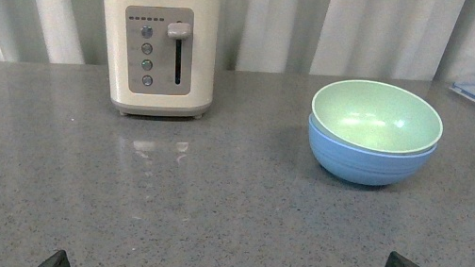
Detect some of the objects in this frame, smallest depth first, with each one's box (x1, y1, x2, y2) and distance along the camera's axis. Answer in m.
1. blue bowl: [309, 114, 436, 186]; 0.382 m
2. light green bowl: [312, 80, 443, 154]; 0.456 m

